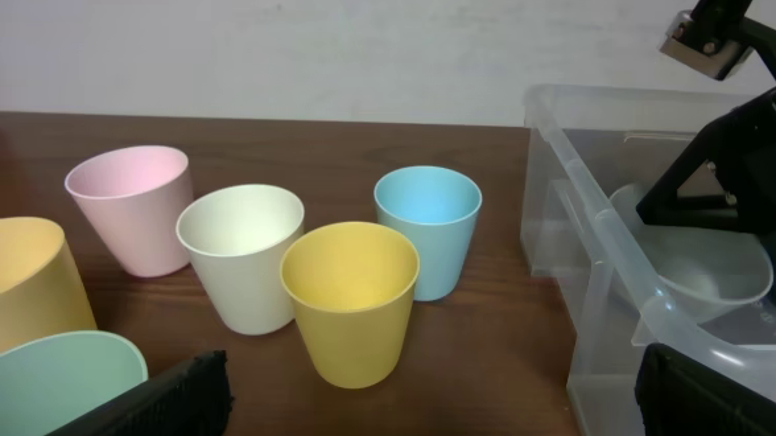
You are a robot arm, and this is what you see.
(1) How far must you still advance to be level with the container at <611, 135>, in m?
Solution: Roughly 0.283 meters.
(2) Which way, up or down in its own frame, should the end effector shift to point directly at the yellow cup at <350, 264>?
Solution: Down.
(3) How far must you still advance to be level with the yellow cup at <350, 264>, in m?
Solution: Roughly 0.166 meters.
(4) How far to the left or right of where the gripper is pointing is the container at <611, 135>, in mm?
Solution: Right: 157 millimeters.
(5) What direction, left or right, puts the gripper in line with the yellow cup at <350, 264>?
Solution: Left.
